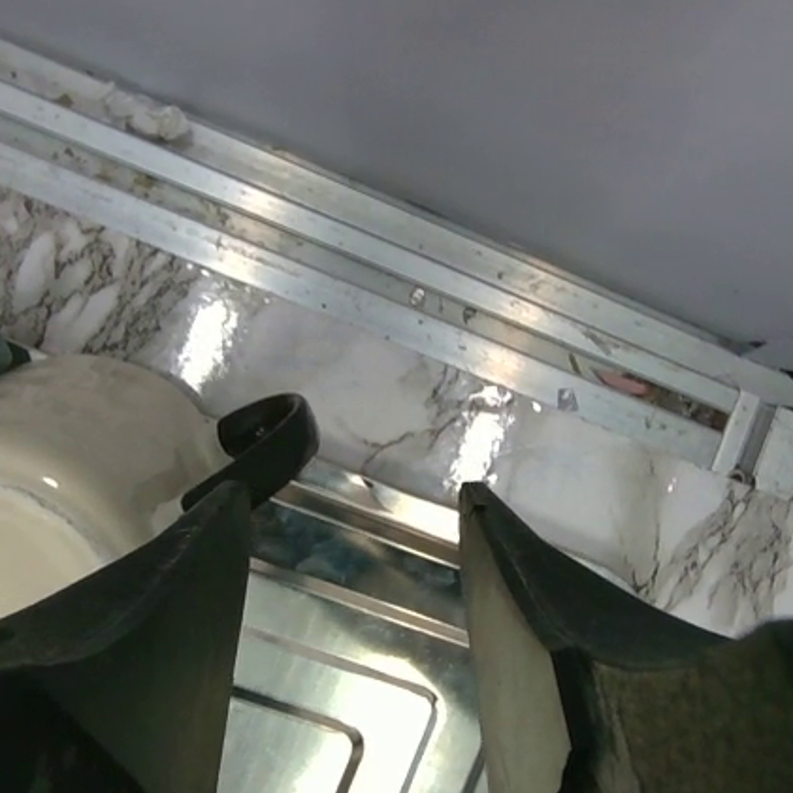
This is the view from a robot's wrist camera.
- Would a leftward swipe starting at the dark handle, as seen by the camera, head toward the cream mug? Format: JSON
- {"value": "yes"}
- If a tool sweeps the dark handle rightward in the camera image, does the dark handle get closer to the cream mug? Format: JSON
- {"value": "no"}
